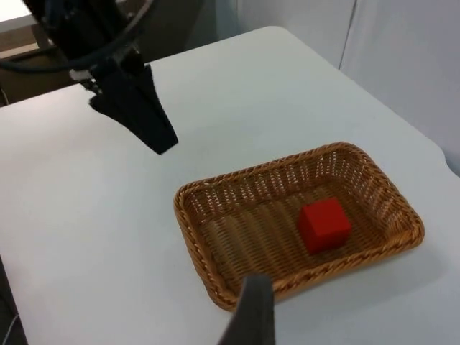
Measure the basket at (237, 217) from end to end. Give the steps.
Actual size ≈ 30.0 cm
Edge pixels: (189, 253), (400, 195)
Size in the image = √((400 - 189)² + (253 - 195)²) = 219 px
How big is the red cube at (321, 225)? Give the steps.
Actual size ≈ 6.8 cm
Edge pixels: (299, 233), (346, 218)
Size in the image = √((346 - 299)² + (233 - 218)²) = 49 px
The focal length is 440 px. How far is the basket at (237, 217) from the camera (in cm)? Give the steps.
Depth = focal length · actual size / size in the image = 440 · 30.0 / 219 = 60.3 cm
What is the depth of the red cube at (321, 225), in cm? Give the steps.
Depth = focal length · actual size / size in the image = 440 · 6.8 / 49 = 61.1 cm
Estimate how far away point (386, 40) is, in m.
0.776
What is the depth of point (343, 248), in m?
0.607
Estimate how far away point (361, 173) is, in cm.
65.3
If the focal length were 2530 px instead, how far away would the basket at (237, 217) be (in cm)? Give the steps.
Depth = focal length · actual size / size in the image = 2530 · 30.0 / 219 = 346.6 cm
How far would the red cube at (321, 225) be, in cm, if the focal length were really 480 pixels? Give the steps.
Depth = focal length · actual size / size in the image = 480 · 6.8 / 49 = 66.6 cm
